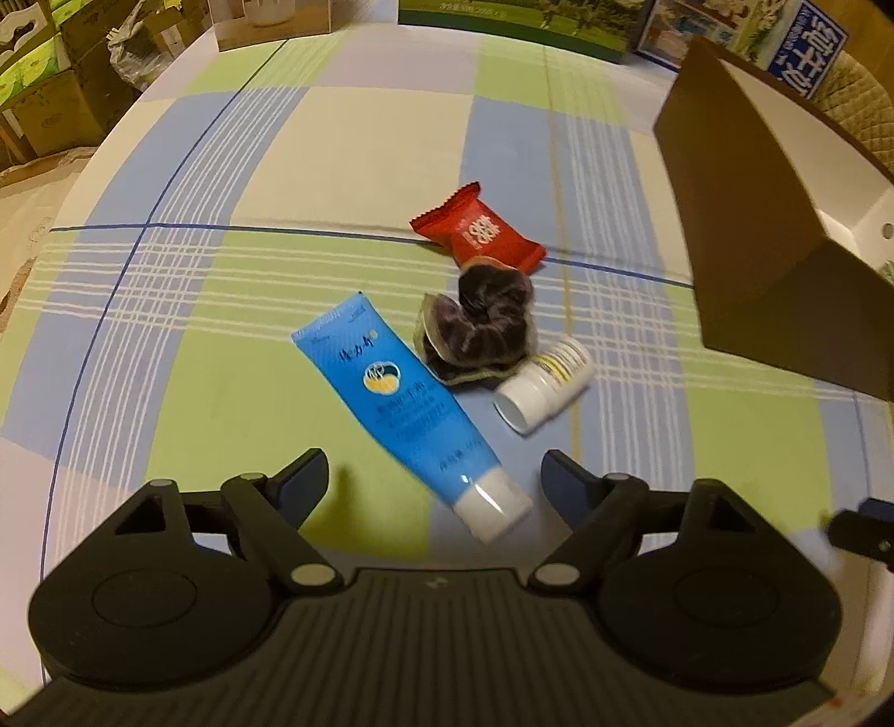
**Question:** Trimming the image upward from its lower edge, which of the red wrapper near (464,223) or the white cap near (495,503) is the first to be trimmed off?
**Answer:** the white cap

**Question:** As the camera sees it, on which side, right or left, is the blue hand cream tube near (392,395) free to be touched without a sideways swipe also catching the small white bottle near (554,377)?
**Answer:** left

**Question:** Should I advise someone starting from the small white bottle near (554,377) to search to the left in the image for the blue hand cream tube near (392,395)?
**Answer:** yes

